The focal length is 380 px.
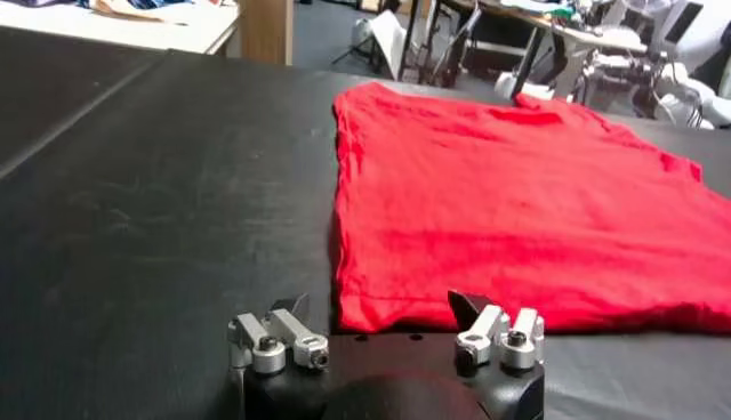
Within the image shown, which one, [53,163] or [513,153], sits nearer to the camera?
[53,163]

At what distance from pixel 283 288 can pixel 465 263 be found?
14.1cm

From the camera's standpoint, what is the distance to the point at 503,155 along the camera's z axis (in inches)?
18.37

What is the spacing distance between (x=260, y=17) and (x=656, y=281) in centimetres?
107.4

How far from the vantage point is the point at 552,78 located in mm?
2886

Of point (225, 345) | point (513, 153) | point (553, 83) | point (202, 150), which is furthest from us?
point (553, 83)

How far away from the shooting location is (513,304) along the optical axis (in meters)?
0.267

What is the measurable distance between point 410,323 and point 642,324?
0.178 m

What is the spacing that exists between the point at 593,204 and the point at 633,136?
28.4 cm

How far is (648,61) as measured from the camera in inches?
60.95

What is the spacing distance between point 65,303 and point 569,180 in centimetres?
48.3

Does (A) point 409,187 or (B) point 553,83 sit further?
(B) point 553,83

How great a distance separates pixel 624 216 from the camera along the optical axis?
0.401m

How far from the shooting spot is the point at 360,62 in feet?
11.231

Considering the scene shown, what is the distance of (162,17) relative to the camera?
680mm

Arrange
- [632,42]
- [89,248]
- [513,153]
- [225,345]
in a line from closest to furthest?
[225,345] < [89,248] < [513,153] < [632,42]

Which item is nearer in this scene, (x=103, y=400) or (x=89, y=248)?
(x=103, y=400)

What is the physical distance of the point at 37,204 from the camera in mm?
271

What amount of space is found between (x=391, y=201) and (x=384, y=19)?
3.216m

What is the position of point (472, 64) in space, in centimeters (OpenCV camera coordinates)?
(110.6, -153.2, 389.9)

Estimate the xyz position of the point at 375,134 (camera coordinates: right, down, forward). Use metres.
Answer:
(0.011, -0.092, 0.450)

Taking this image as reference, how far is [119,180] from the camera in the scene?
309mm

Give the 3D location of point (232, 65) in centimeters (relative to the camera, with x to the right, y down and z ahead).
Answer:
(-20.1, -21.9, 56.1)
